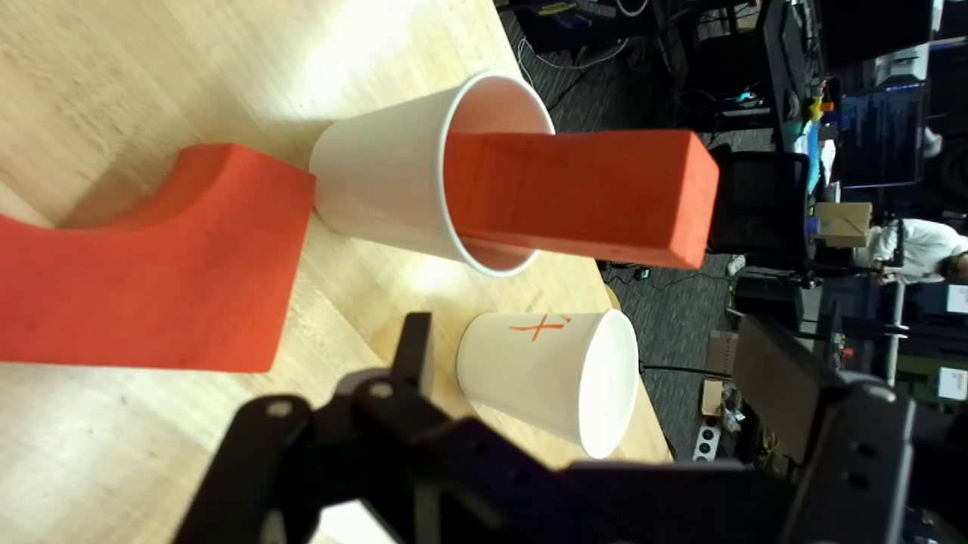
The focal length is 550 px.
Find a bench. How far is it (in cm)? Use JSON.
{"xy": [91, 452], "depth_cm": 19.1}
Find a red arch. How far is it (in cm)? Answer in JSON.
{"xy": [174, 279], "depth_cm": 17.1}
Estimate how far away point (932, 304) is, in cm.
455.0
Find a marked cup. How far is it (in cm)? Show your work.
Pixel: (526, 381)
Edge pixels: (461, 389), (637, 382)
Span in the image = sqrt((637 - 461)^2 + (389 - 382)^2) = 176 px
True span ≈ 10.7 cm
Distance from the camera = focal length * true span / span in the image = 550 * 10.7 / 176 = 33.4 cm
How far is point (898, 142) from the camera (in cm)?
273.9
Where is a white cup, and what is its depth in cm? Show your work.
Pixel: (379, 169)
Edge pixels: (415, 251), (439, 92)
Span in the image = sqrt((439 - 415)^2 + (251 - 92)^2) = 161 px
True span ≈ 6.1 cm
Distance from the camera = focal length * true span / span in the image = 550 * 6.1 / 161 = 20.8 cm
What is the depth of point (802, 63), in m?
2.44
